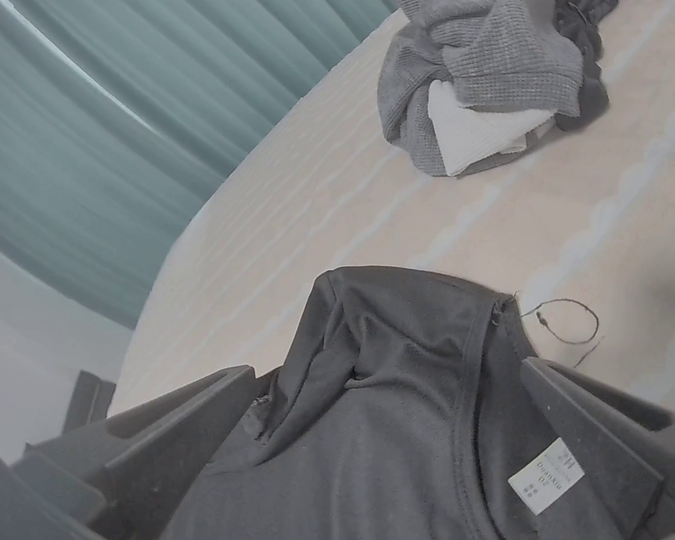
<question>If you measured from the camera, would pixel 203,86 or pixel 450,467 be closer?</question>
<answer>Pixel 450,467</answer>
<question>Does pixel 353,170 lie beyond 70 centimetres of the camera? (Y/N)</question>
<answer>N</answer>
<question>Along the viewing direction, how far away is pixel 329,480 (centimeters)?</question>
<answer>Roughly 17.3 centimetres</answer>
